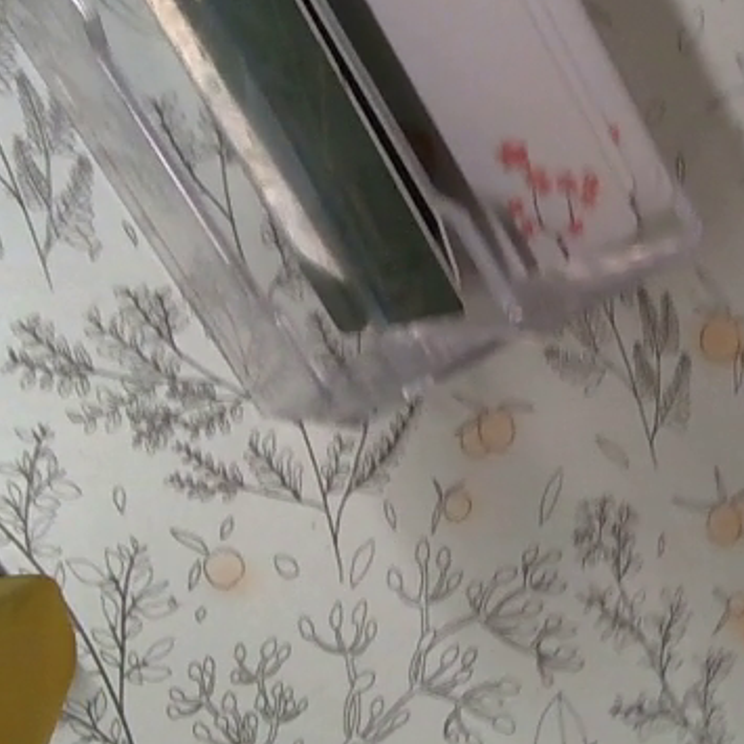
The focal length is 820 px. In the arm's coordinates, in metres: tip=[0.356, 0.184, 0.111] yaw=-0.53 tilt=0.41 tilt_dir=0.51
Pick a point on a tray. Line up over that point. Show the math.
Tray: at (168, 193)
Going straight down, the gripper lands at: (380, 416)
Offset right in the image ≈ -0.044 m
Offset up in the image ≈ 0.051 m
Image right, in the arm's axes = (cos(yaw), sin(yaw)) = (cos(-0.53), sin(-0.53)) = (0.863, -0.506)
Image up, in the arm's axes = (-sin(yaw), cos(yaw)) = (0.506, 0.863)
Move = offset right · image right + offset up · image up = -0.044 · (0.863, -0.506) + 0.051 · (0.506, 0.863) = (-0.012, 0.066) m
Target = tip + move = (0.356, 0.184) + (-0.012, 0.066) = (0.344, 0.250) m
Distance to move = √((-0.012)² + 0.066²) = 0.067 m
Already lined up (within 0.02 m)? 0.067 ≥ 0.02, so no
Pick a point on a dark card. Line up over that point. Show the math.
Dark card: at (294, 130)
Going straight down, the gripper lands at: (380, 416)
Offset right in the image ≈ -0.017 m
Offset up in the image ≈ 0.061 m
Image right, in the arm's axes = (cos(yaw), sin(yaw)) = (cos(-0.53), sin(-0.53)) = (0.863, -0.506)
Image up, in the arm's axes = (-sin(yaw), cos(yaw)) = (0.506, 0.863)
Move = offset right · image right + offset up · image up = -0.017 · (0.863, -0.506) + 0.061 · (0.506, 0.863) = (0.016, 0.061) m
Target = tip + move = (0.356, 0.184) + (0.016, 0.061) = (0.372, 0.245) m
Distance to move = √(0.016² + 0.061²) = 0.063 m
Already lined up (within 0.02 m)? 0.063 ≥ 0.02, so no
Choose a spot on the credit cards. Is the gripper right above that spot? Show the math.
Credit cards: at (483, 68)
Going straight down, the gripper lands at: (380, 416)
Offset right in the image ≈ 0.013 m
Offset up in the image ≈ 0.069 m
Image right, in the arm's axes = (cos(yaw), sin(yaw)) = (cos(-0.53), sin(-0.53)) = (0.863, -0.506)
Image up, in the arm's axes = (-sin(yaw), cos(yaw)) = (0.506, 0.863)
Move = offset right · image right + offset up · image up = 0.013 · (0.863, -0.506) + 0.069 · (0.506, 0.863) = (0.046, 0.053) m
Target = tip + move = (0.356, 0.184) + (0.046, 0.053) = (0.402, 0.237) m
Distance to move = √(0.046² + 0.053²) = 0.070 m
Lined up (within 0.02 m)? 0.070 ≥ 0.02, so no
